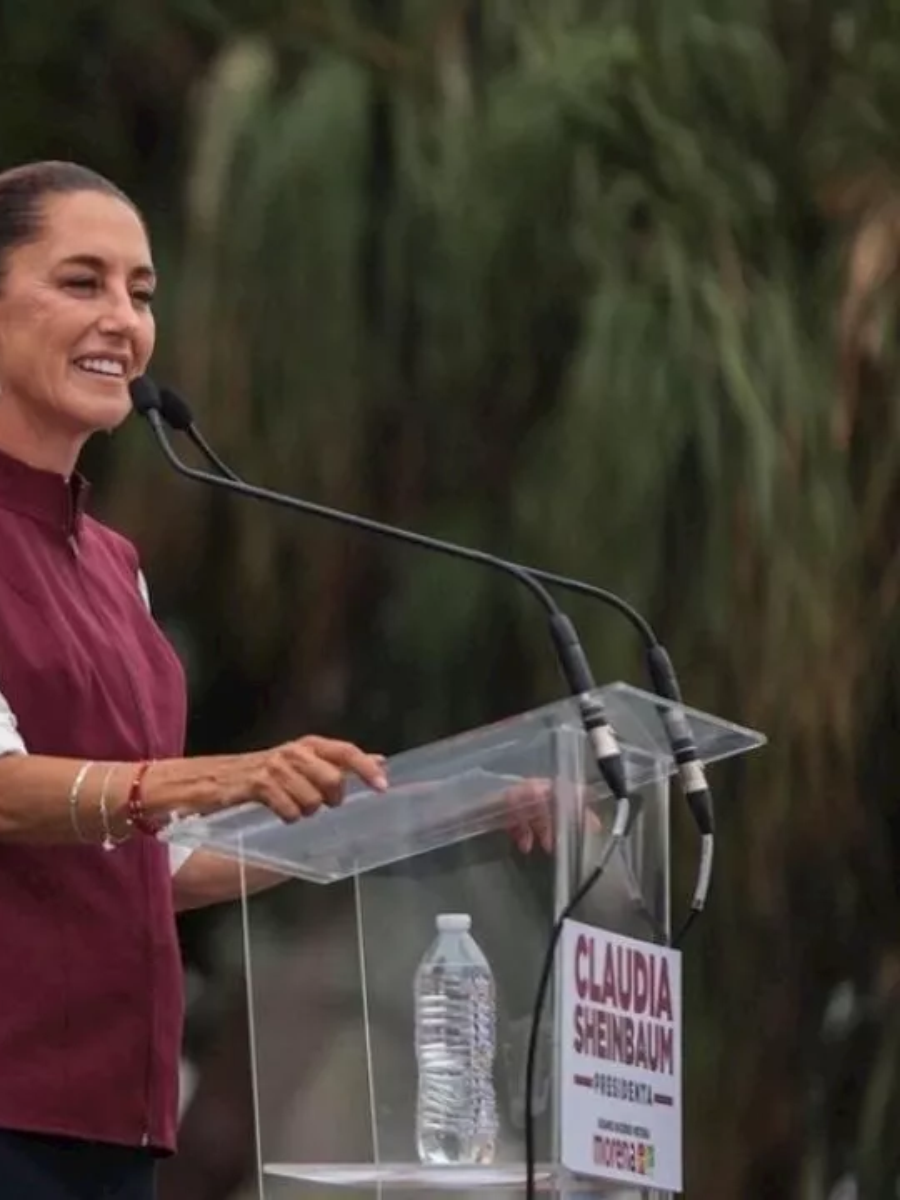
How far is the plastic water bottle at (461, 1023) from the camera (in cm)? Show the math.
Opposite edges: (453, 912), (458, 1164)
True size: about 23.9 cm
Apparent size = sqrt((458 - 453)^2 + (1164 - 912)^2) = 252 px
Focal length: about 8200 px
Depth = focal length * true size / apparent size = 8200 * 23.9 / 252 = 777.7 cm
